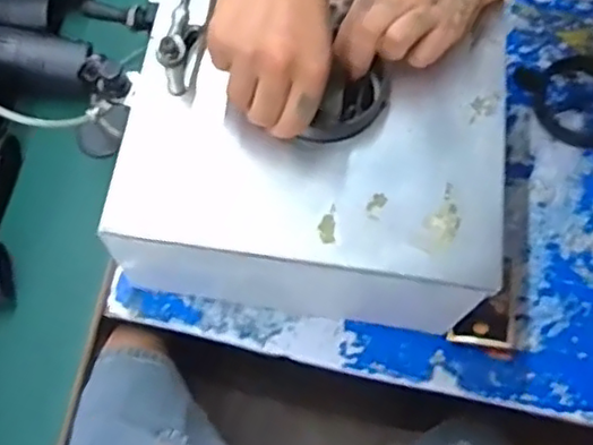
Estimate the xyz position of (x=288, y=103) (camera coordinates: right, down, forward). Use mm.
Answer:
(-6, -86, 499)

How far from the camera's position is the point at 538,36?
0.795m

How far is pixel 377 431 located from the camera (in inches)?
48.85

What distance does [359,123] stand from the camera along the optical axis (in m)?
0.554

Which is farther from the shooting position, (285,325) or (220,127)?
(285,325)

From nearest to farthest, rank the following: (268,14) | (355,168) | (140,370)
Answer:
(268,14) < (355,168) < (140,370)

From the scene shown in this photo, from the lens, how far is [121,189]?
53.2cm

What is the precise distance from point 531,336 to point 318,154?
0.933ft

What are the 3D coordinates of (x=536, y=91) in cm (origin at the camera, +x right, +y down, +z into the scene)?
(26.2, -14.4, 76.5)

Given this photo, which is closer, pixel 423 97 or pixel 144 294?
pixel 423 97

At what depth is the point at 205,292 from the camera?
2.215ft

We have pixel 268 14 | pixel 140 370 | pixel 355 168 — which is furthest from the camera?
pixel 140 370

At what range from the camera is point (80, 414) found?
2.042 feet

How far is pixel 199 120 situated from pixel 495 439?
1.795 ft

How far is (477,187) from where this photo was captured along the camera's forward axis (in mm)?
549

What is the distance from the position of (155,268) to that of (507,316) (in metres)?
0.327

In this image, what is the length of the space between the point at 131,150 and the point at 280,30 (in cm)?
15.8

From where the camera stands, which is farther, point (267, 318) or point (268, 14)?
point (267, 318)

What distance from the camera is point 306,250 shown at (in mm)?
529

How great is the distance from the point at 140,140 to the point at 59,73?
0.205m

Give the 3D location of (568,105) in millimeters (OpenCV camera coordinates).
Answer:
(294, -127, 761)

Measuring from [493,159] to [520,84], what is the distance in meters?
0.252

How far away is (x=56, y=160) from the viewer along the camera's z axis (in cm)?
68.6
